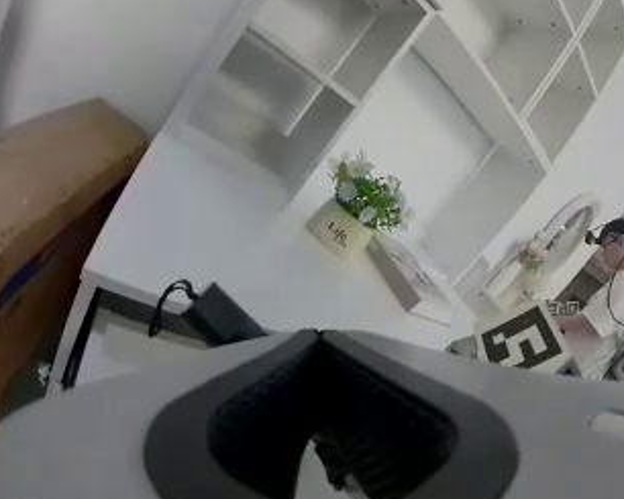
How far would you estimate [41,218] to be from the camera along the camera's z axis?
1.021ft

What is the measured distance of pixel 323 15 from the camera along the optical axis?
0.635m

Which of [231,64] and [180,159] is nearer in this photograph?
[180,159]

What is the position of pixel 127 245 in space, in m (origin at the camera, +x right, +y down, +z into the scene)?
(-0.181, 0.001, 0.281)

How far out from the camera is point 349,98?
0.551 m

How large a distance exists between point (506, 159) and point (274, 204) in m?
0.924

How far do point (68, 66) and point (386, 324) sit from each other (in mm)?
898

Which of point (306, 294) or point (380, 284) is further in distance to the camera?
point (380, 284)

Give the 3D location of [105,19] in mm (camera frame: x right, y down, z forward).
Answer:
(-491, -503, 503)

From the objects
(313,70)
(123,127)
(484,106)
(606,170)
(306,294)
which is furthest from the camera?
(606,170)

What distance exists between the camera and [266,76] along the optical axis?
70.6 centimetres

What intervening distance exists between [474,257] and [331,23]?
897 mm

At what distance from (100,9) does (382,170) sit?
0.916m

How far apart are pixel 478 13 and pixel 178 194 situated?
100.6cm

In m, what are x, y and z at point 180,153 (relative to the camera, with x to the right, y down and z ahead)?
(-0.234, -0.162, 0.499)

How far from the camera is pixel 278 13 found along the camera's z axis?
1.997 feet

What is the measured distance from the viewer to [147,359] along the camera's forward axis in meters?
0.345

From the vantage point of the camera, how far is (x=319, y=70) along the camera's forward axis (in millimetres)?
506

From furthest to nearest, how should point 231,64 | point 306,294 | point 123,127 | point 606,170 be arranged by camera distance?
point 606,170
point 231,64
point 123,127
point 306,294

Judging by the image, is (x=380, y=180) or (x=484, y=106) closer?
(x=380, y=180)

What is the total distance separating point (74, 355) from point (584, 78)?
4.592 feet

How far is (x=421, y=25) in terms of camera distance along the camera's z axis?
486 mm

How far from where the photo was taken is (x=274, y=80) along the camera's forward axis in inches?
28.31
